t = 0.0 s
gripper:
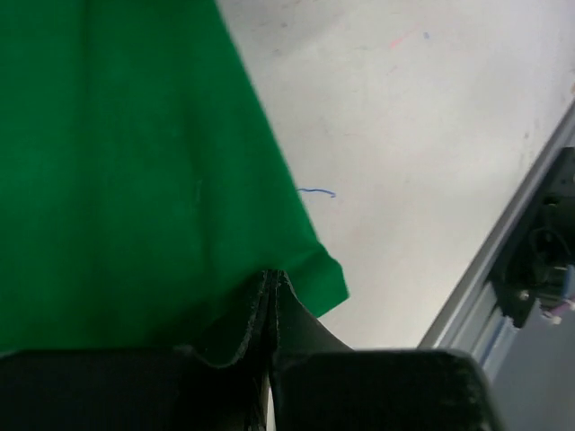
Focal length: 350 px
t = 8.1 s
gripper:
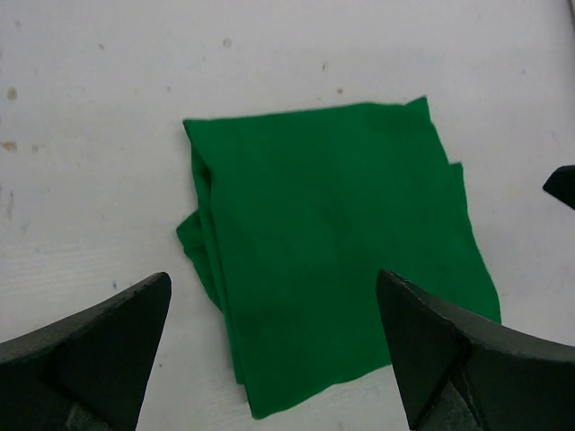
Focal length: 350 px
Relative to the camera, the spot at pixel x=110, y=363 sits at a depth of 3.8in.
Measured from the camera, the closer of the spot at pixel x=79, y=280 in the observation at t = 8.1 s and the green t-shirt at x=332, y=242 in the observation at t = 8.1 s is the spot at pixel x=79, y=280 in the observation at t = 8.1 s.
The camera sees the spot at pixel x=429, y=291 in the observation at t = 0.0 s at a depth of 9.4in.
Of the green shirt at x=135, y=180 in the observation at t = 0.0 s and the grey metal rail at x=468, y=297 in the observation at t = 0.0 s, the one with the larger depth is the grey metal rail.
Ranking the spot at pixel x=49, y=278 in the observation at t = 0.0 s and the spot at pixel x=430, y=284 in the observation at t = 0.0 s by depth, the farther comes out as the spot at pixel x=430, y=284 in the observation at t = 0.0 s.
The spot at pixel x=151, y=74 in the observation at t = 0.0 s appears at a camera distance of 5.0in.
